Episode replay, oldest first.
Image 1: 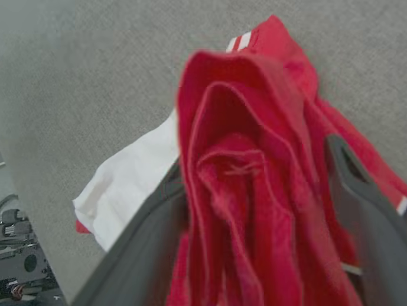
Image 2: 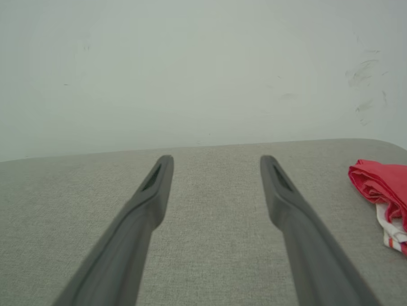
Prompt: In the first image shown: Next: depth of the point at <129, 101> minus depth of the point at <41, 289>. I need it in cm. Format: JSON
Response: {"value_cm": -29.8}

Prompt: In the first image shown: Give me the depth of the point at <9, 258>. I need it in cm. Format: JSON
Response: {"value_cm": 52.5}

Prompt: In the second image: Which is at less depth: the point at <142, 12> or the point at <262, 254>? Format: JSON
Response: {"value": "point at <262, 254>"}

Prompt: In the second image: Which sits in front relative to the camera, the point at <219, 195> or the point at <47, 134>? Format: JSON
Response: {"value": "point at <219, 195>"}

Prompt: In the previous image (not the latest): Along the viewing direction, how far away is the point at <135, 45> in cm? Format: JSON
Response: {"value_cm": 23.9}

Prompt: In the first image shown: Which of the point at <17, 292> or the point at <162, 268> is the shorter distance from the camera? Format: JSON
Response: {"value": "point at <162, 268>"}

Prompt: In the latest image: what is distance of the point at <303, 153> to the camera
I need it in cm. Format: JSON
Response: {"value_cm": 42.1}

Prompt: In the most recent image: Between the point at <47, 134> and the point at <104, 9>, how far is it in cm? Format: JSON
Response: {"value_cm": 45.5}

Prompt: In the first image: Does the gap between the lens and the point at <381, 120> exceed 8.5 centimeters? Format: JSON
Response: {"value": true}

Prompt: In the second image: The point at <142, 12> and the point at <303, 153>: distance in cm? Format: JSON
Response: {"value_cm": 52.7}

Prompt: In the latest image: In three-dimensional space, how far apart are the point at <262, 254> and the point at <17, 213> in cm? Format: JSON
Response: {"value_cm": 38.0}

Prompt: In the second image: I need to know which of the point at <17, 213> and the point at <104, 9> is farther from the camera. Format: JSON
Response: {"value": "point at <104, 9>"}

